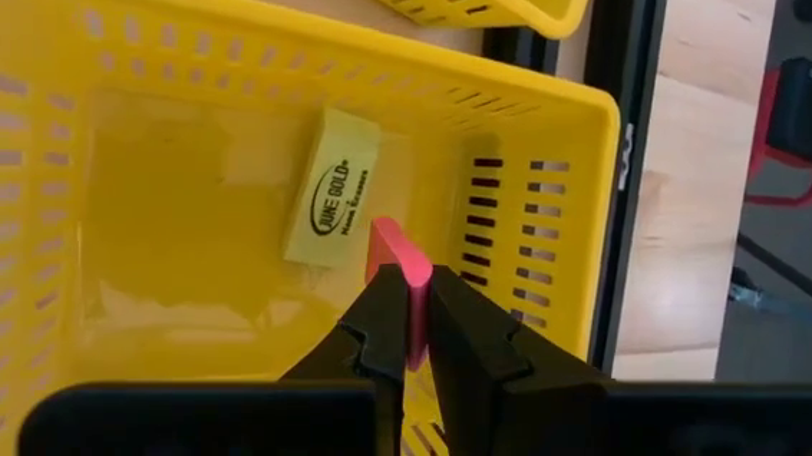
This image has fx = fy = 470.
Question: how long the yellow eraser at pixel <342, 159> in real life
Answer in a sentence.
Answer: Measured end to end, the yellow eraser at pixel <342, 159> is approximately 4.9 centimeters.

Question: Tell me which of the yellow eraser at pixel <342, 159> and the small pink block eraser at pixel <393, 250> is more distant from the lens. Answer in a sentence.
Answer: Between the yellow eraser at pixel <342, 159> and the small pink block eraser at pixel <393, 250>, the more distant from the lens is the yellow eraser.

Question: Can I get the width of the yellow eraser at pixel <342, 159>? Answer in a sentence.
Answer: A gripper closing on the yellow eraser at pixel <342, 159> needs an opening of about 2.0 centimeters.

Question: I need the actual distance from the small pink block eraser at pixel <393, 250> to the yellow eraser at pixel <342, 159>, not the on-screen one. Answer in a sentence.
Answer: The 3D distance between the small pink block eraser at pixel <393, 250> and the yellow eraser at pixel <342, 159> comes to 4.6 centimeters.

